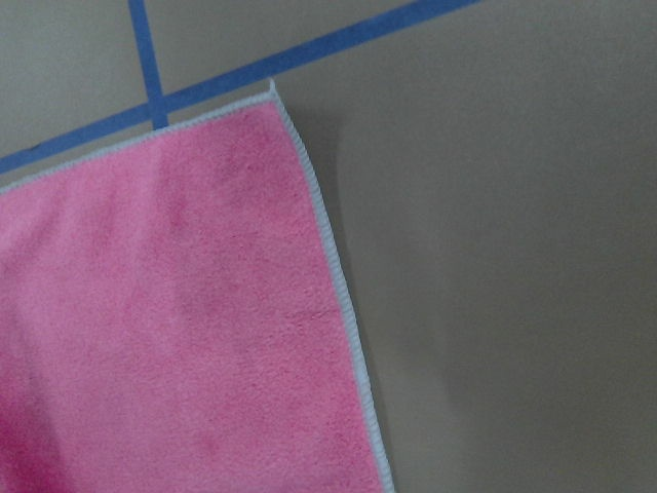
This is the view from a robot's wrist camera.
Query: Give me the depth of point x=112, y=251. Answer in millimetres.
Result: 261
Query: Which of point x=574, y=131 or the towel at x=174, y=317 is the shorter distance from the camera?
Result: point x=574, y=131
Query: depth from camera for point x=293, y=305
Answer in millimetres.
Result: 225
